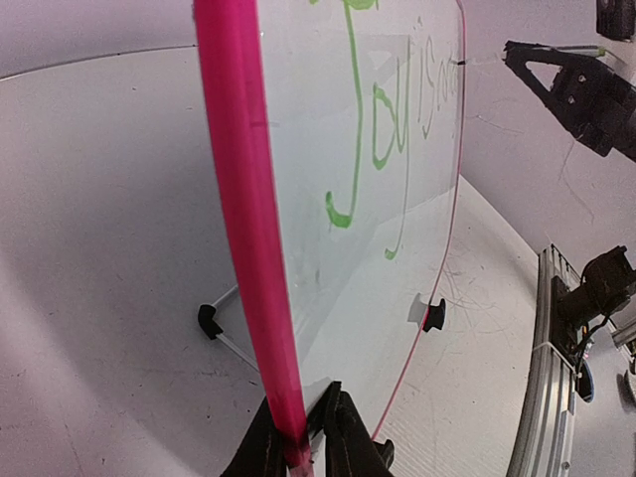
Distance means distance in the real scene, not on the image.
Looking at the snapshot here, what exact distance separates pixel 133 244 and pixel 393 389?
244 mm

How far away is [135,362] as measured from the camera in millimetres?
187

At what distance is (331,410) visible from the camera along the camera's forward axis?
0.079 metres

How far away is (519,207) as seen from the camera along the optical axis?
0.610 metres

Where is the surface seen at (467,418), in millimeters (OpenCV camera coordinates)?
(153, 181, 271)

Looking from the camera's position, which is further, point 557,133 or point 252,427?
point 557,133

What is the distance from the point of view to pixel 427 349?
0.307 m

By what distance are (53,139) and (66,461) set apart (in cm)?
27.9

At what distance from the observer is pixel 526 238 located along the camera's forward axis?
0.623 metres

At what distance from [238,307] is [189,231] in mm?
78

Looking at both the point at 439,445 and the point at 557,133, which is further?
the point at 557,133

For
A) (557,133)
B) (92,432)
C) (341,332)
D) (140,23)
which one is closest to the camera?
(341,332)

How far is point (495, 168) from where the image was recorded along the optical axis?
612 mm

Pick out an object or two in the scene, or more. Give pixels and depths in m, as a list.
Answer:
- whiteboard (236,149): 0.044 m

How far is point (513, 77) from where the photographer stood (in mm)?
521

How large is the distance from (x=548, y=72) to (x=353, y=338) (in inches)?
25.51

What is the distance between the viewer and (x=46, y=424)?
5.26 inches

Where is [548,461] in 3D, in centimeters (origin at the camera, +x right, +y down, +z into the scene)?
(27.0, 25.9, 25.5)
